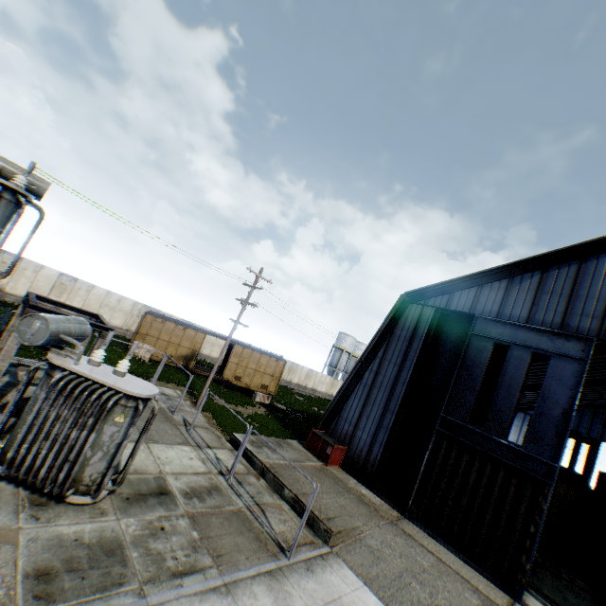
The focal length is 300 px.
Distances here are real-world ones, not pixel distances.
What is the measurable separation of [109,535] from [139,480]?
8.03 feet

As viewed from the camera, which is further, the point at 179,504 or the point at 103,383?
the point at 179,504

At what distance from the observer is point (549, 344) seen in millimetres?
13562

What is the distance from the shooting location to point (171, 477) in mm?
10266

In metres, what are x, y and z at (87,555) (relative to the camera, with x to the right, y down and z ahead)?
(-4.50, 5.27, 6.33)

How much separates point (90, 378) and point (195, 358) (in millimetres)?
18591

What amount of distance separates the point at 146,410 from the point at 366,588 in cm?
1156

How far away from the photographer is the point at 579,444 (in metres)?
44.8

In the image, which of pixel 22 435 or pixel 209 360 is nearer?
pixel 22 435

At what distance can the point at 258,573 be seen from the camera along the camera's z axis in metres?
7.83

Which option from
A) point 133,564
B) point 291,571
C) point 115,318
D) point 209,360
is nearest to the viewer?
point 133,564

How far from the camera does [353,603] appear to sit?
27.0 feet

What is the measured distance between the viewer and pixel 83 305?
2620 cm

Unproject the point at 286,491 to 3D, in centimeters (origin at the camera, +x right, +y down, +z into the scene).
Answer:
(-66, 753, 1209)

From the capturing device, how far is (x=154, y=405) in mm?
8391

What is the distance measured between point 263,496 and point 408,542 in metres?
6.04

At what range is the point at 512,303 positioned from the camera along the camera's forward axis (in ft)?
50.1

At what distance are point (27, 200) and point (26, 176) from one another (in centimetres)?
158

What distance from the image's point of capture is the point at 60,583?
5.57 metres

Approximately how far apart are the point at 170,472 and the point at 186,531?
9.27ft

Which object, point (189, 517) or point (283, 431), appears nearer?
point (189, 517)

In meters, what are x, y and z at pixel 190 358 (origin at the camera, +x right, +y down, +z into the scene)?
(-9.46, 4.67, 25.55)

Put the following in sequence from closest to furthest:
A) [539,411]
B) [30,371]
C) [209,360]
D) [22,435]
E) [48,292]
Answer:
[22,435] → [30,371] → [539,411] → [48,292] → [209,360]
